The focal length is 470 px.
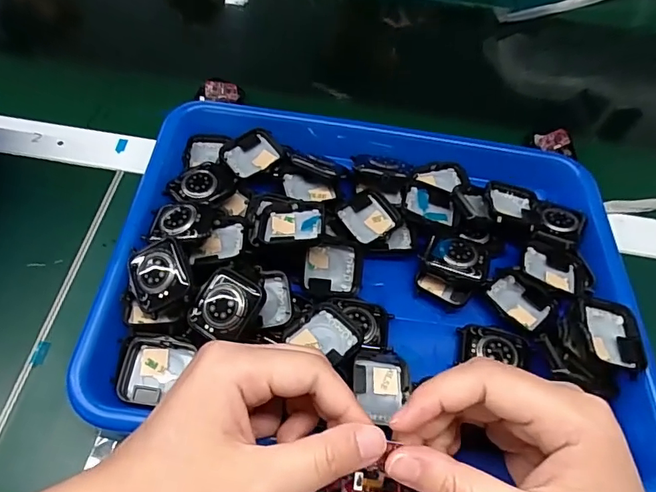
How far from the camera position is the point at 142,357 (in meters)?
0.258

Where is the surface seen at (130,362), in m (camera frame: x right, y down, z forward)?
(-0.110, 0.065, 0.253)

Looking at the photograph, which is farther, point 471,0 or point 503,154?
point 471,0

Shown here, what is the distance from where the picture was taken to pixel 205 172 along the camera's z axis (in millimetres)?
327

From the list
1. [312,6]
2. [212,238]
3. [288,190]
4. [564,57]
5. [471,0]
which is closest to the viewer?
[212,238]

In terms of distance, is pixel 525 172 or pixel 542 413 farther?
pixel 525 172

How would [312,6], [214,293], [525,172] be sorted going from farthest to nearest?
[312,6], [525,172], [214,293]

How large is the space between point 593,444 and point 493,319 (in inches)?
5.11

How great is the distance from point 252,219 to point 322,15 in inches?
40.06

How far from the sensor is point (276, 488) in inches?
6.68

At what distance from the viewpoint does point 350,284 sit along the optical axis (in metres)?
0.313

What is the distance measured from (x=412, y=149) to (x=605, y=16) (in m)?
0.511

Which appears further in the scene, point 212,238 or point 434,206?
point 434,206

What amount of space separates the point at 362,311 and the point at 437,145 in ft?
0.561

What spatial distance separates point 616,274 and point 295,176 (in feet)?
0.739

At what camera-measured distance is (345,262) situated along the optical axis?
314 mm

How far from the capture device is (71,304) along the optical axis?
0.995 feet

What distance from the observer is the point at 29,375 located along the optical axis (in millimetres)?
271

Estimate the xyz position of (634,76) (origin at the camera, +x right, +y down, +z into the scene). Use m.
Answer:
(0.535, -0.297, 0.874)

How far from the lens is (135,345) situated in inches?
10.07

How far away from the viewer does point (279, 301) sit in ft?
0.935

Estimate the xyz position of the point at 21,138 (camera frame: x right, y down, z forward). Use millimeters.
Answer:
(-251, -88, 363)
